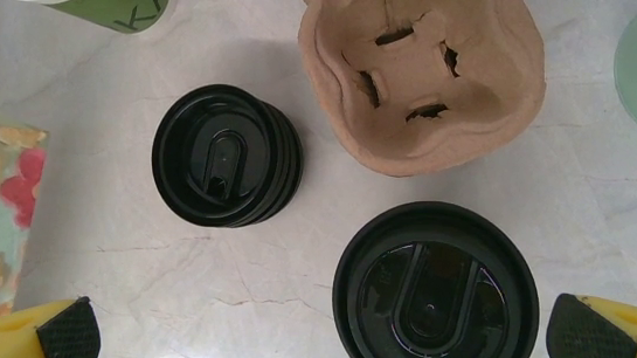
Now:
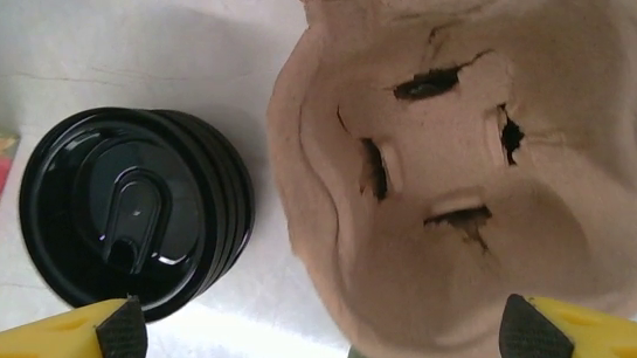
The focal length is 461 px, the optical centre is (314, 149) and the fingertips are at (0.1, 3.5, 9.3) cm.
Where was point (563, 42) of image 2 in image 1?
out of view
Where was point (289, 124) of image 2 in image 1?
[309, 39]
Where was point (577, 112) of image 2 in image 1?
[473, 23]
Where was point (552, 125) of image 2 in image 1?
[465, 38]
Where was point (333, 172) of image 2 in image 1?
[336, 64]
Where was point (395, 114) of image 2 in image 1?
[378, 54]
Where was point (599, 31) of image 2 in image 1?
out of view
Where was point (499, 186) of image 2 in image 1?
[450, 91]
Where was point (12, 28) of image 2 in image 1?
[138, 70]
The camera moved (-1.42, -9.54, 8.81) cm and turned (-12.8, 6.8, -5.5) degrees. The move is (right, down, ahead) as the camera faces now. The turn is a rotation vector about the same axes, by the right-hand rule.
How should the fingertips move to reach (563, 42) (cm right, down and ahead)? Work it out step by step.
Match in image 1: out of view, so can't triangulate
Estimated depth ≈ 13.0 cm
Right of the camera = (x - centre x) × depth / focal length = (563 - 314) × 13.0 / 461 = 7.0 cm
Down from the camera = (y - centre y) × depth / focal length = (42 - 149) × 13.0 / 461 = -3.0 cm
Offset = (right, down, depth) - fingertips = (7.0, -3.0, 13.0) - (0.1, 3.5, 9.3) = (6.9, -6.5, 3.7) cm
If I closed now, would that point be between the fingertips? no
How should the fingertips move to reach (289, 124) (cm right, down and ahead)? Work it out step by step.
Match in image 1: (309, 39)
Lens distortion: small
Without the rotation = (309, 39) rotated by (12.8, -6.8, 5.5) degrees = (268, -82)
Parallax in y = -82 - 124 = -206 px
Pixels from centre = -82 - 149 = -231 px
Depth = (focal length × move down - pixels from centre × move ahead) / parallax = (461 × (-9.54) - (-231) × 8.81) / (-206) = (-4397.94 - (-2035.11)) / (-206) = -2362.83 / (-206) = 11.5 cm
Right of the camera = (x - centre x) × depth / focal length = (289 - 314) × 11.5 / 461 = -0.6 cm
Down from the camera = (y - centre y) × depth / focal length = (124 - 149) × 11.5 / 461 = -0.6 cm
Offset = (right, down, depth) - fingertips = (-0.6, -0.6, 11.5) - (0.1, 3.5, 9.3) = (-0.7, -4.1, 2.2) cm
If I closed now, would that point be between the fingertips? no
